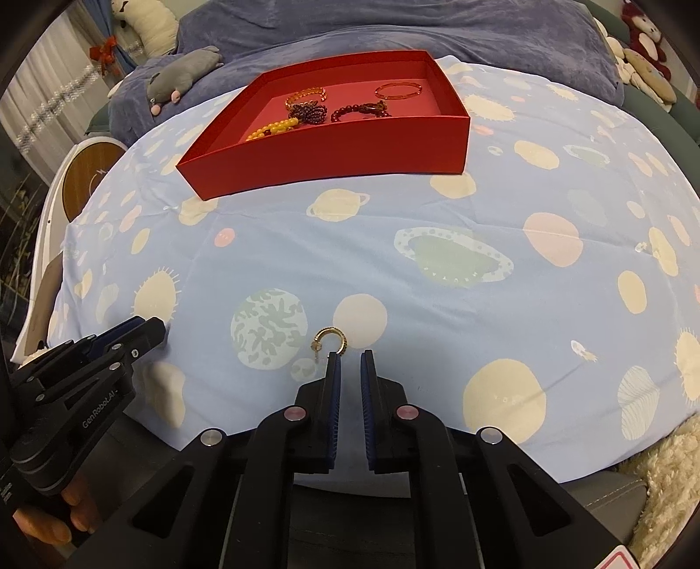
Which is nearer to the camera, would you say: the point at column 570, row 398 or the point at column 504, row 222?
The point at column 570, row 398
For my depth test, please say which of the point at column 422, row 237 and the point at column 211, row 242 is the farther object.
The point at column 211, row 242
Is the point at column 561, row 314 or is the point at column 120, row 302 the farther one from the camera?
The point at column 120, row 302
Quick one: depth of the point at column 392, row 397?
Around 90 mm
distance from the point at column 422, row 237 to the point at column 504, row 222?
Around 59 mm
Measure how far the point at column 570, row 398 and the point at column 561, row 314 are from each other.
Around 49 mm
